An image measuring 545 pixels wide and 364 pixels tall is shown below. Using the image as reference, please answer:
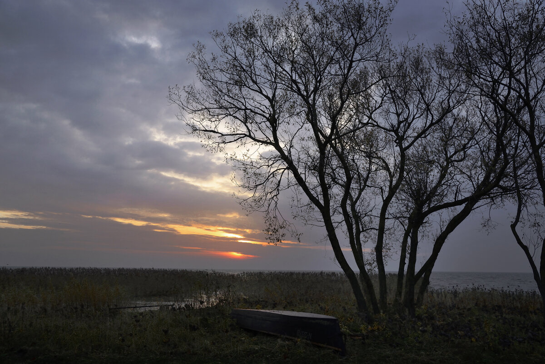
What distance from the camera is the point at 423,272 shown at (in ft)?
47.8

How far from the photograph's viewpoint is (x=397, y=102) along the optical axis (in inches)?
586

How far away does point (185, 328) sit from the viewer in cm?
1055

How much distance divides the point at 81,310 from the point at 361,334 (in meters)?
9.41

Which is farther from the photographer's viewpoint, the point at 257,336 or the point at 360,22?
the point at 360,22

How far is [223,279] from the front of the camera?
2892cm

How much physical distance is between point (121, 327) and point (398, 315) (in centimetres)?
990

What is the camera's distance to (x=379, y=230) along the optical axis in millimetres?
14703

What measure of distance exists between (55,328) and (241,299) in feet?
26.9

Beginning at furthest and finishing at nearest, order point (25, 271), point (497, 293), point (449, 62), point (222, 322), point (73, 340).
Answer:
1. point (25, 271)
2. point (497, 293)
3. point (449, 62)
4. point (222, 322)
5. point (73, 340)

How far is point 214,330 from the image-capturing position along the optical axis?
10594mm

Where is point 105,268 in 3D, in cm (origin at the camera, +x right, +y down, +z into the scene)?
(-2015, 1039, 4341)

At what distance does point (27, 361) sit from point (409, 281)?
486 inches

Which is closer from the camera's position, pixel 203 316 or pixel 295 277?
pixel 203 316

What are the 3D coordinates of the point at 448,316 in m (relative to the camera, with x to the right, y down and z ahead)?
(6.61, 5.07, 13.55)

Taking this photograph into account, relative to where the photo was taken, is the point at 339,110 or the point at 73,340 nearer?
the point at 73,340

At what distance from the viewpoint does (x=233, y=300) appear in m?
14.3

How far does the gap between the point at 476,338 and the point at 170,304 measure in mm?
10672

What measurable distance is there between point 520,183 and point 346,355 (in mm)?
9965

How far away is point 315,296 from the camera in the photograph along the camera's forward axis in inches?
757

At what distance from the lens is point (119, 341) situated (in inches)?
365

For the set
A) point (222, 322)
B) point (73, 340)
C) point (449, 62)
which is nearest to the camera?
point (73, 340)

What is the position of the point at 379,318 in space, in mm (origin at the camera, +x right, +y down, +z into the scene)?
(3748, 4754, 12578)
